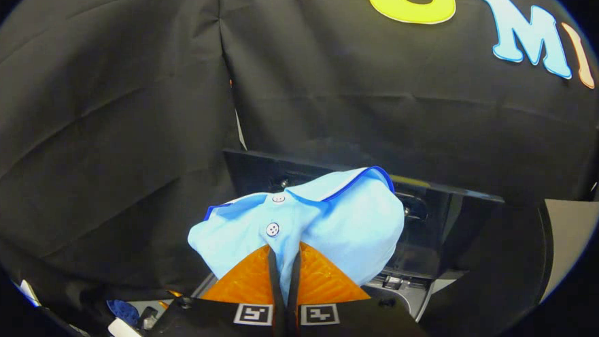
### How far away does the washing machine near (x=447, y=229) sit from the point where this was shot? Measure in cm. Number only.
20.3

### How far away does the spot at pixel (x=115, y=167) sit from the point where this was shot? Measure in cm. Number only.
49.7

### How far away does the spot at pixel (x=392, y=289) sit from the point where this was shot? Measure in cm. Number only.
28.4

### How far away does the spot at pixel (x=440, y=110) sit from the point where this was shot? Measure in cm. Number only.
58.3

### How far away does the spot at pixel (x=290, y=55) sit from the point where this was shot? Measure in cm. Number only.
60.8

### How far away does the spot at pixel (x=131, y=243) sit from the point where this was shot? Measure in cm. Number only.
59.7

